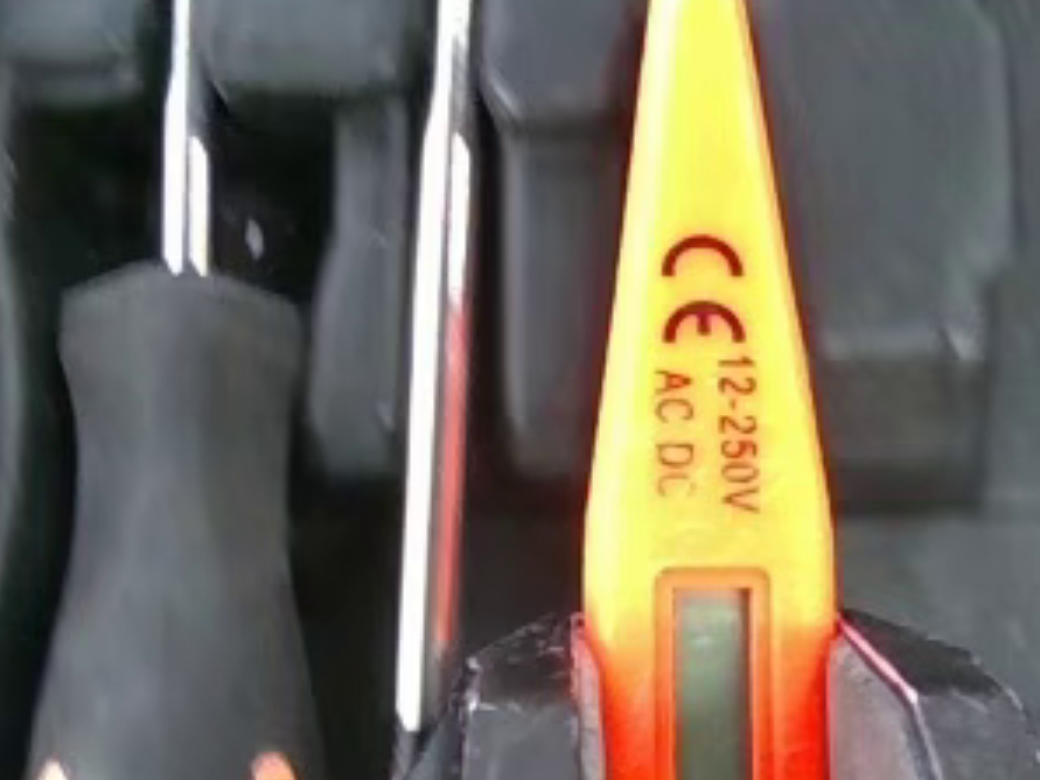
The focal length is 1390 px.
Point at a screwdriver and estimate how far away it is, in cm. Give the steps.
Location: (712, 617)
Endpoints: (585, 570), (833, 564)
Span in the image = √((833 − 585)² + (570 − 564)²) = 248 px
Real span ≈ 1.7 cm
Distance from the camera = focal length × real span / span in the image = 1390 × 1.7 / 248 = 9.5 cm
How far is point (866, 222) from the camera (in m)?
0.11
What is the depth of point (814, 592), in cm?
9.3
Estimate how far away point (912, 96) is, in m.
0.11
